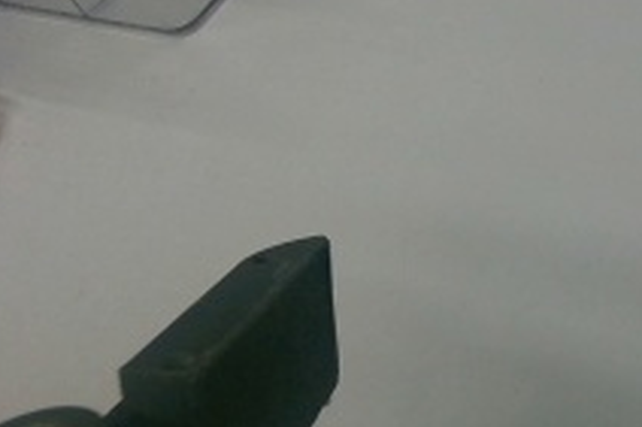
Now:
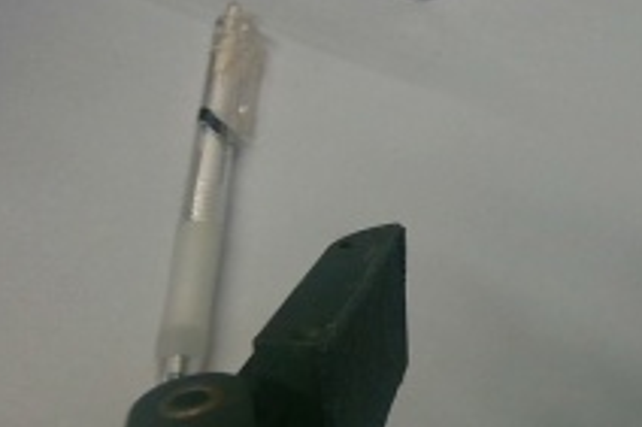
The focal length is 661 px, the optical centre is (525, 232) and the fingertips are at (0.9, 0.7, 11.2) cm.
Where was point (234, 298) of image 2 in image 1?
out of view
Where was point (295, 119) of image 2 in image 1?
[30, 179]
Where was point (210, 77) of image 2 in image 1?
out of view
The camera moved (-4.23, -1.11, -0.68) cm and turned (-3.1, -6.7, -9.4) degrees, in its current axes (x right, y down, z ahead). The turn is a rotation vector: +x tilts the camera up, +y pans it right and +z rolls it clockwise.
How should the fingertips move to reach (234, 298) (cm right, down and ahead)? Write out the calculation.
Same point in image 1: out of view, so can't triangulate
Depth by eye: about 17.6 cm
Right of the camera = (x - centre x) * depth / focal length = (234 - 525) * 17.6 / 661 = -7.7 cm
Down from the camera = (y - centre y) * depth / focal length = (298 - 232) * 17.6 / 661 = 1.8 cm
Offset = (right, down, depth) - fingertips = (-7.7, 1.8, 17.6) - (0.9, 0.7, 11.2) = (-8.6, 1.1, 6.4) cm
Between the fingers? no
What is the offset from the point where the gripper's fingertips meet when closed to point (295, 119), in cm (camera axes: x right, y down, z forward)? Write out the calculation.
Same point in image 1: (30, 179)
Lens distortion: small
With the camera's turn undone = (30, 179) rotated by (3.1, 6.7, 9.4) degrees = (154, 79)
Shift in x = 154 - 295 = -141 px
Pixels from centre = 154 - 525 = -371 px
Depth = (focal length * move right - pixels from centre * move ahead) / shift = (661 * (-4.23) - (-371) * (-0.68)) / (-141) = (-2796.03 - 252.28) / (-141) = -3048.31 / (-141) = 21.6 cm
Right of the camera = (x - centre x) * depth / focal length = (295 - 525) * 21.6 / 661 = -7.5 cm
Down from the camera = (y - centre y) * depth / focal length = (119 - 232) * 21.6 / 661 = -3.7 cm
Offset = (right, down, depth) - fingertips = (-7.5, -3.7, 21.6) - (0.9, 0.7, 11.2) = (-8.4, -4.4, 10.4) cm
Between the fingers? no
